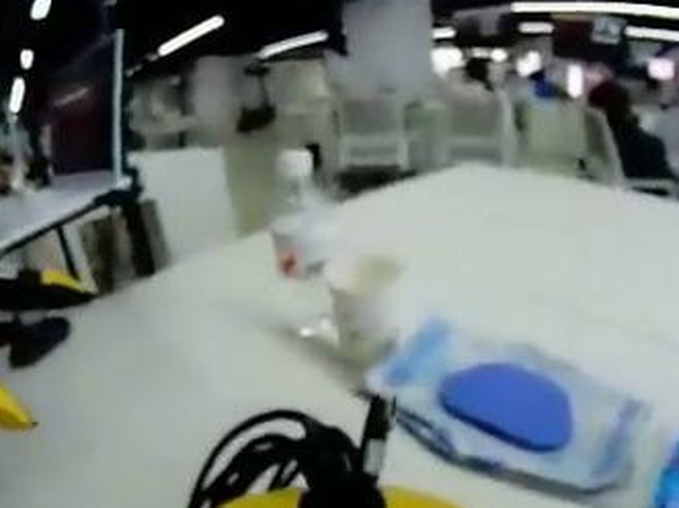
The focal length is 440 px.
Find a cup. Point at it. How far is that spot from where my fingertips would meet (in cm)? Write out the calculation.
Where the fingertips would meet: at (369, 475), depth ≈ 12.8 cm
Cup: at (362, 306), depth ≈ 34.5 cm
Ahead = object depth - fingertip depth = 34.5 - 12.8 = 21.7 cm
Right of the fingertips ≈ 1.2 cm
Down from the fingertips ≈ -4.9 cm
Total distance = √(ahead² + right² + down²) = √(21.7² + 1.2² + (-4.9)²) = 22.3 cm
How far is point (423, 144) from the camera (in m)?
2.898
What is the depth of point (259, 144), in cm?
529.4
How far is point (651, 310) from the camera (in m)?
0.387
